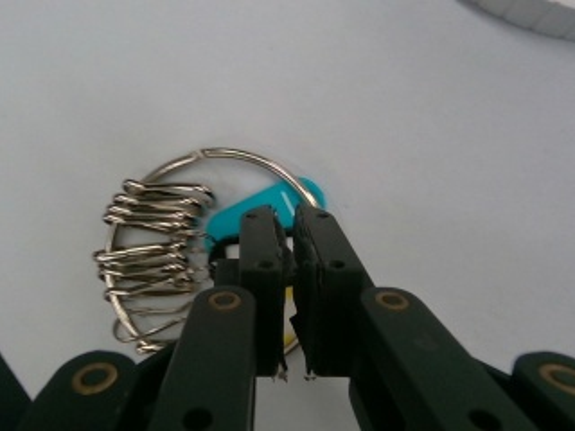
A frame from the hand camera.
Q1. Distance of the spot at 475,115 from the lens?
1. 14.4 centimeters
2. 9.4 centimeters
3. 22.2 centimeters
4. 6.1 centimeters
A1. 1

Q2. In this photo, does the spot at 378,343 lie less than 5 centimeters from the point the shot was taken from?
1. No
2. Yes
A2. 1

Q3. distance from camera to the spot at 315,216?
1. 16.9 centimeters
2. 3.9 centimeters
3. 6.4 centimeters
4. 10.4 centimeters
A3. 4

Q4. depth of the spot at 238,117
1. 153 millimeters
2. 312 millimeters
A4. 1

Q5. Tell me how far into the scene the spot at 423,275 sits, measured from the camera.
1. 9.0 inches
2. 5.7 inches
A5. 2

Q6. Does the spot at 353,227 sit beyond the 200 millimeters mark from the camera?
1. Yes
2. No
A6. 2

